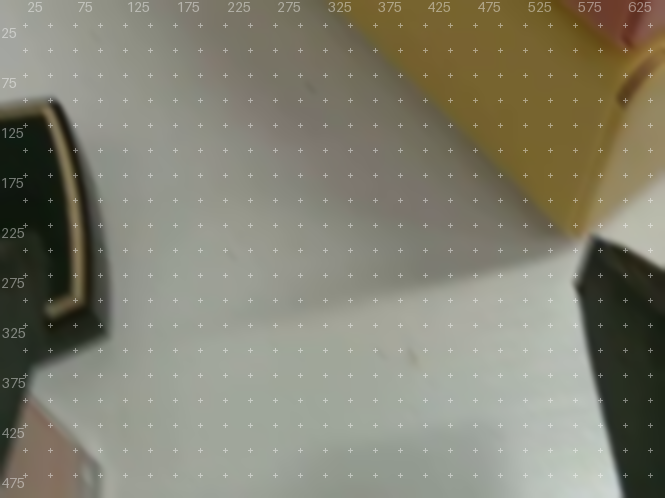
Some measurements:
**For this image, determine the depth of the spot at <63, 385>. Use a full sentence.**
Looking through the camera, the spot at <63, 385> is about 8.8 in away.

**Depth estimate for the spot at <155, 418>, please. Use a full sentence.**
The range from the camera to the spot at <155, 418> is 8.6 in.

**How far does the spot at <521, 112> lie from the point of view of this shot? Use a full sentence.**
The estimated depth of the spot at <521, 112> from the camera is 8.1 in.

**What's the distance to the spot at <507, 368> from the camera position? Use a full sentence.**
From the viewpoint of this photo, the spot at <507, 368> is 8.5 in away.

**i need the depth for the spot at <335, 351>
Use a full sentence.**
The spot at <335, 351> is at a depth of 8.7 in.

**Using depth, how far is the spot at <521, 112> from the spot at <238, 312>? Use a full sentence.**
Measured point to point, the spot at <521, 112> and the spot at <238, 312> are 3.2 in apart.

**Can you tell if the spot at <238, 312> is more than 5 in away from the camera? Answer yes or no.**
Yes

